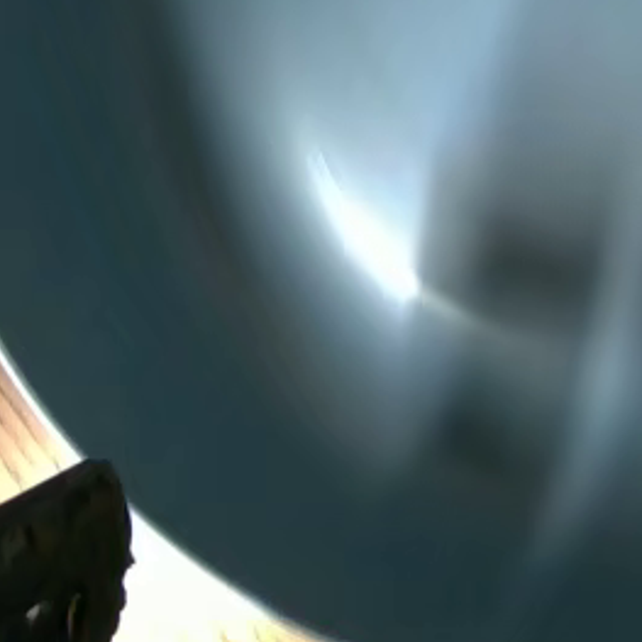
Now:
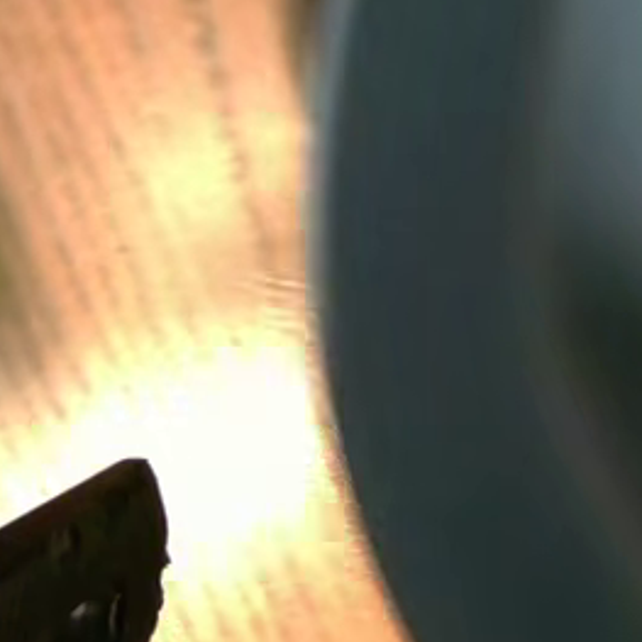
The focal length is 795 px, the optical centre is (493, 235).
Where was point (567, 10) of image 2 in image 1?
out of view
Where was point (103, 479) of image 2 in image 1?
on the gripper
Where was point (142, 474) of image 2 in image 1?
on the gripper
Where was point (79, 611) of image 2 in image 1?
on the gripper
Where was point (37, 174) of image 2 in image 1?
out of view
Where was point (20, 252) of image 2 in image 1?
out of view
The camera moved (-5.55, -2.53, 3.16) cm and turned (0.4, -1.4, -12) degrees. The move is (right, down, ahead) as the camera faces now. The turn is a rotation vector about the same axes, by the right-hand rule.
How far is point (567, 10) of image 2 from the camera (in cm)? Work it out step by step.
Same point in image 1: out of view, so can't triangulate
Depth ≈ 11.1 cm
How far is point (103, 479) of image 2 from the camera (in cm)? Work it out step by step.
Same point in image 1: it moves with the camera, so can't triangulate
Depth ≈ 8.5 cm
